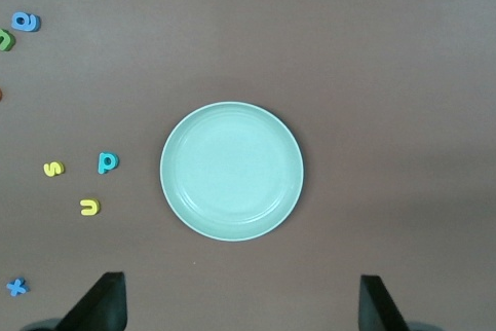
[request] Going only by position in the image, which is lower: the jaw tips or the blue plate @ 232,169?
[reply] the jaw tips
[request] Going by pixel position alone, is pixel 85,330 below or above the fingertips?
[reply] below
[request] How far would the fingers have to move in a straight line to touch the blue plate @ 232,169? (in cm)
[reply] 40.9 cm
